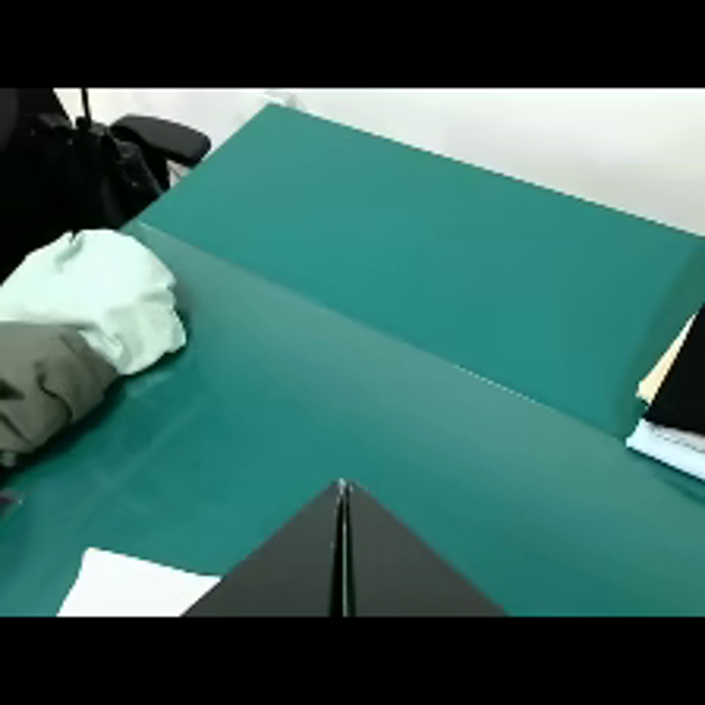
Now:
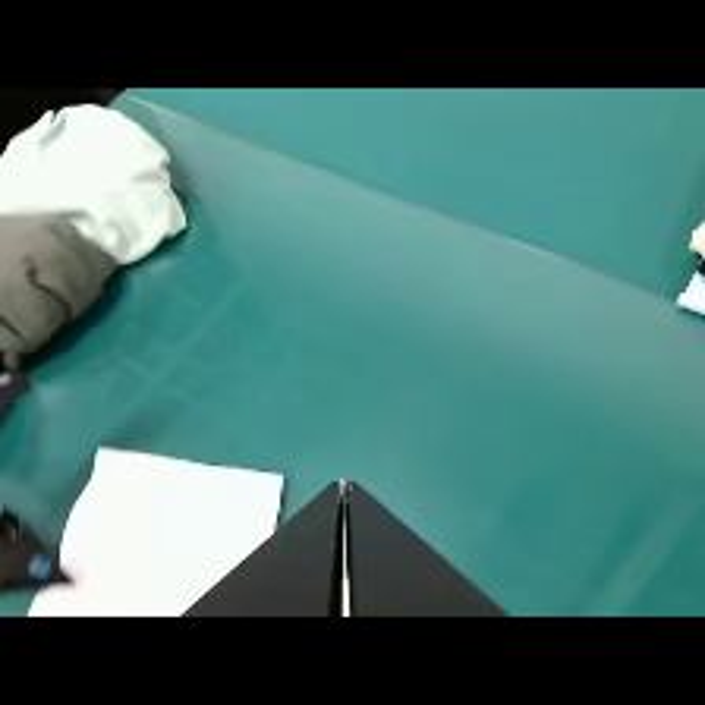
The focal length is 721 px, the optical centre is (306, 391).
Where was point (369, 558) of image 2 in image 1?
on the gripper
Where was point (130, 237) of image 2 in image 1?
[133, 351]
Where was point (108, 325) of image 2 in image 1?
[105, 431]
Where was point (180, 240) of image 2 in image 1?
[179, 356]
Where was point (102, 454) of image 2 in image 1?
[89, 554]
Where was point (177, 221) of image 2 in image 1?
[178, 339]
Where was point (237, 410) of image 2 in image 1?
[223, 519]
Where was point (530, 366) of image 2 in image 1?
[496, 494]
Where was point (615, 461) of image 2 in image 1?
[572, 587]
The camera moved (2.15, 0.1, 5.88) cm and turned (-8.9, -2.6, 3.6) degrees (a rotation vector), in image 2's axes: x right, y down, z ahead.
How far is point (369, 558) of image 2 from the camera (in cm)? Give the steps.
Match in image 1: it moves with the camera, so can't triangulate
Depth by eye ~ 12.4 cm
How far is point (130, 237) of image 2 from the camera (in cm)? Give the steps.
Match in image 1: (133, 351)
Lens distortion: small
Without the rotation = (133, 351) rotated by (8.9, 2.6, -3.6) degrees = (159, 248)
Disparity in x = 159 - 130 = 29 px
Pixels from centre = 159 - 306 = -147 px
Depth = (focal length * move right - pixels from centre * move ahead) / disparity = (721 * 2.15 - (-147) * 5.88) / 29 = (1550.15 - (-864.36)) / 29 = 2414.51 / 29 = 83.3 cm
